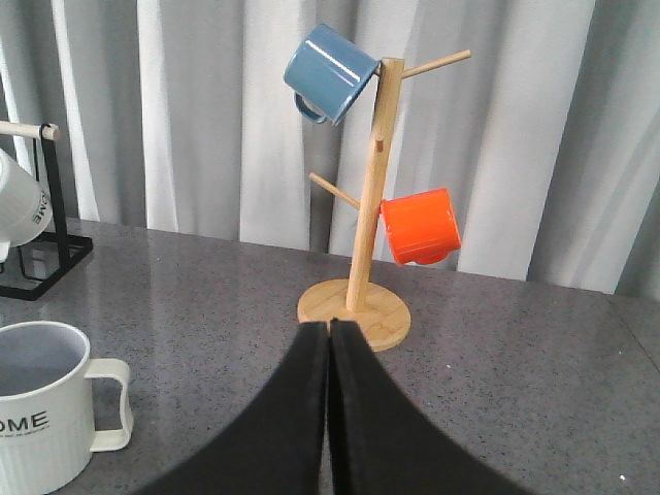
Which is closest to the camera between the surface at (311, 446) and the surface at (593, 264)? surface at (311, 446)
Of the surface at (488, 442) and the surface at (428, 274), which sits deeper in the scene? surface at (428, 274)
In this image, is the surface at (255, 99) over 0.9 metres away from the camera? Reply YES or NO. NO
